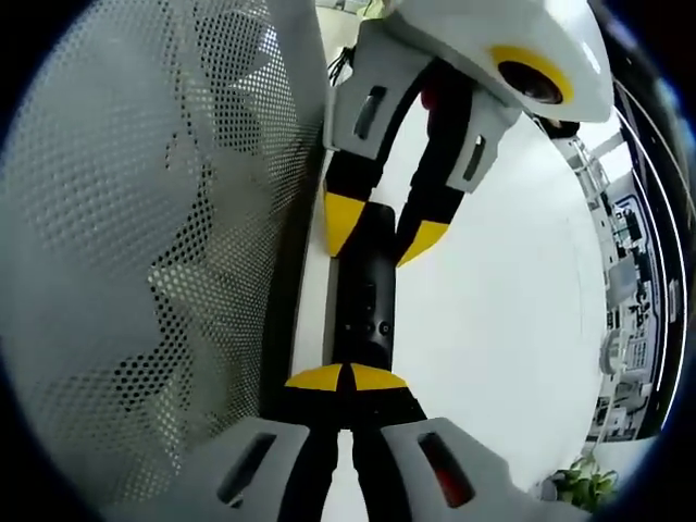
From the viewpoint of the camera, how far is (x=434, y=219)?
12.8 centimetres

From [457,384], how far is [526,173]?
0.390m

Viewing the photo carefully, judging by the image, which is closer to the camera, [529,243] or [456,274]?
[456,274]

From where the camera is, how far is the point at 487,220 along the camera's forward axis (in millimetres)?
220

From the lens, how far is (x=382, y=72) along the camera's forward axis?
0.227ft

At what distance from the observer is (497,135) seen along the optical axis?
0.282 ft

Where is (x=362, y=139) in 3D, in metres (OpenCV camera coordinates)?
(0.008, -0.055, 0.093)

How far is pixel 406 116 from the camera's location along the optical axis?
0.730 feet

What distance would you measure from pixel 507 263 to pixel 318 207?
21.5cm

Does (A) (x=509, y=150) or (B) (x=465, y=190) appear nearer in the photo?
(B) (x=465, y=190)

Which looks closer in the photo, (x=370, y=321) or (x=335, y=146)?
(x=335, y=146)

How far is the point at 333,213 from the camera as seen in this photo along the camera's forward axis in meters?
0.122

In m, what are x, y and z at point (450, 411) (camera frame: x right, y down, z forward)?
(0.091, 0.130, 0.153)

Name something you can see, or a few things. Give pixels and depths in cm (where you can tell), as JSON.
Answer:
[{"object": "mesh", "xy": [141, 250]}, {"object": "remote", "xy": [365, 298], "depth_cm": 14.2}, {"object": "table", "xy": [511, 305], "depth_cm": 20.4}]

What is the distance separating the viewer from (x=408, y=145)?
20.9cm

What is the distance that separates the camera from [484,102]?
0.245ft

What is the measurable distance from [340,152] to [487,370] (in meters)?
0.223

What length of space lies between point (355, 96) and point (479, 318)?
0.201 metres
